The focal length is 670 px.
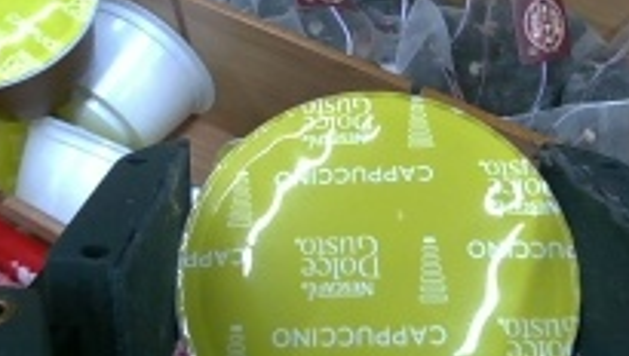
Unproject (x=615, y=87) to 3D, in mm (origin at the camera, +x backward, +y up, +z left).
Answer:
(-191, 26, -86)

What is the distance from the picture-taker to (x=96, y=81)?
0.187 metres

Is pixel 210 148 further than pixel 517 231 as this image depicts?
Yes

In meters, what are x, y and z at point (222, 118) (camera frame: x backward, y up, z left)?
(-0.225, 0.020, 0.031)

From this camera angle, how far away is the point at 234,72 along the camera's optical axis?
19.5 cm

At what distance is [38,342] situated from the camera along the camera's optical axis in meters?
0.061

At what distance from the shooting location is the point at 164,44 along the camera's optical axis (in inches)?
7.61

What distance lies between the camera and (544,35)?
0.632ft

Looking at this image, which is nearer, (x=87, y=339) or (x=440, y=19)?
(x=87, y=339)

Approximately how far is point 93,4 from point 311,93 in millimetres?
61

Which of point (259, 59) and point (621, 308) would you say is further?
point (259, 59)

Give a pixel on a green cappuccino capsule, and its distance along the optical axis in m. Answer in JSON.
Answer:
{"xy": [382, 290], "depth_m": 0.078}

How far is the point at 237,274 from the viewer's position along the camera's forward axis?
80 mm

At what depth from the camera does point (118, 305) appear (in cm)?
6.8

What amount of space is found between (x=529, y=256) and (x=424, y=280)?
0.042 ft

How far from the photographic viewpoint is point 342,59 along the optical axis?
0.544 ft
